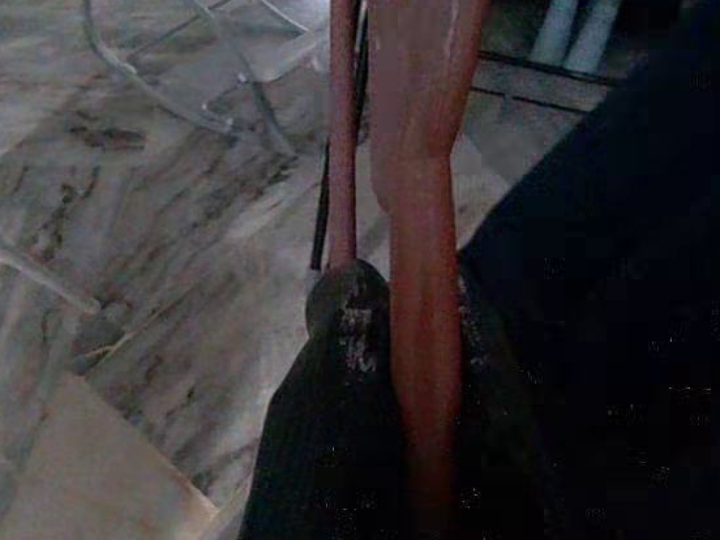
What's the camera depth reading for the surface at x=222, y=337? 82.7 centimeters
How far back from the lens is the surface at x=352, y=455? 5.5 centimeters
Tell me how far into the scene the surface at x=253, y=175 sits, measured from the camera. 101.7 centimeters
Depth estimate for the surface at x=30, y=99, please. 110.1 centimeters
